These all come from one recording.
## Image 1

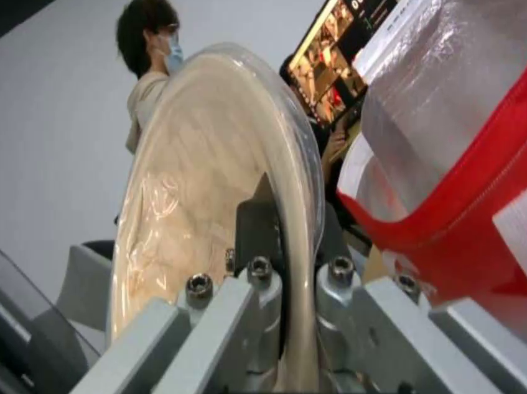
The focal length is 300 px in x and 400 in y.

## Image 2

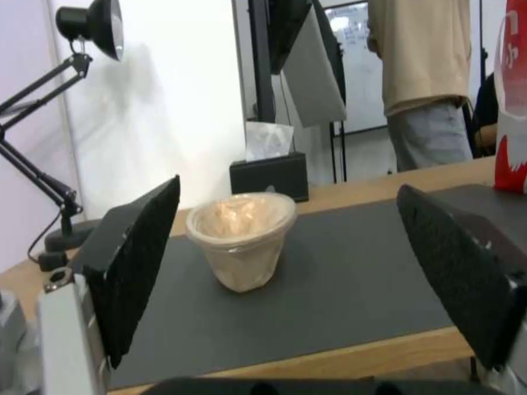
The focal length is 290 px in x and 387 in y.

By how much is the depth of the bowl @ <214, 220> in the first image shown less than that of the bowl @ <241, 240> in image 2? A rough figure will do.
5 in.

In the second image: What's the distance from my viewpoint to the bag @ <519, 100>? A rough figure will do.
18 in.

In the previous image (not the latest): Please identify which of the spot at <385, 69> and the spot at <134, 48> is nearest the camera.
The spot at <385, 69>.

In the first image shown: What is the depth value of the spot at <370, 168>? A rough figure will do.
18 in.

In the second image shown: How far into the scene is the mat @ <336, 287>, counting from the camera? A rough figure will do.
14 in.

